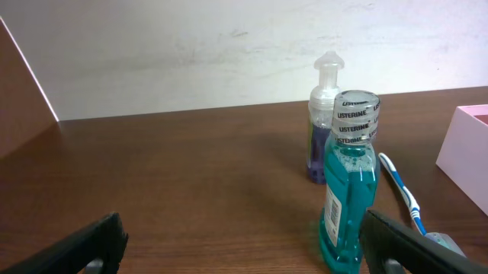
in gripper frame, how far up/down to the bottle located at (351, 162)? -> 0.026 m down
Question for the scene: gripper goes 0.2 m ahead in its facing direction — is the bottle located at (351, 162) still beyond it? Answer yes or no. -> no
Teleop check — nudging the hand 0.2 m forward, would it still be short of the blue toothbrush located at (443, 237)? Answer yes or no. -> no
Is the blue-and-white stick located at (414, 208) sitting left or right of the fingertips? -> right
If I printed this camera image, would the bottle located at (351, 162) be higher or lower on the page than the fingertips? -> higher
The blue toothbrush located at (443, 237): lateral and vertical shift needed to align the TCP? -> 0.202 m right / 0.128 m down
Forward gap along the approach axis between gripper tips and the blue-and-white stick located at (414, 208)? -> 0.150 m
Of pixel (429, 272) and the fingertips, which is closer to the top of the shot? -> the fingertips
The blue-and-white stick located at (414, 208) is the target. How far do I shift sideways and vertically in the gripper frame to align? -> 0.199 m right / 0.130 m down
